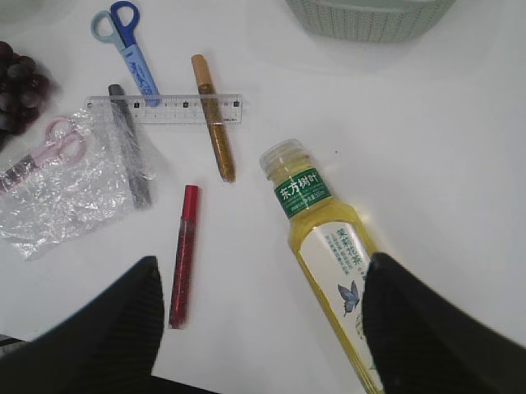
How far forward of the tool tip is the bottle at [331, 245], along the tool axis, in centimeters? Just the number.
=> 15.0
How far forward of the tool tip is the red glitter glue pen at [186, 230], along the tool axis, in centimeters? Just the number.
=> 22.3
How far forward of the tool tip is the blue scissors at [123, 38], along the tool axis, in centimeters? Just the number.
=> 35.0
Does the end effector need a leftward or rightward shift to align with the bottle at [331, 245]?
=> right
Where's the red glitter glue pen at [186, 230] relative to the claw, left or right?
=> left
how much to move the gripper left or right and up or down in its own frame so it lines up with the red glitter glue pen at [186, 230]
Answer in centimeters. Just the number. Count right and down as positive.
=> [-6.4, 12.2]
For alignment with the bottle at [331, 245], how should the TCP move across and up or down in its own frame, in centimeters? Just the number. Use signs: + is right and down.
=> [5.5, 9.3]
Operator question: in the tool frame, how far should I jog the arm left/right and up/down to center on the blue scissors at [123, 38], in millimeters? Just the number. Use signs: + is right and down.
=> [-135, -33]
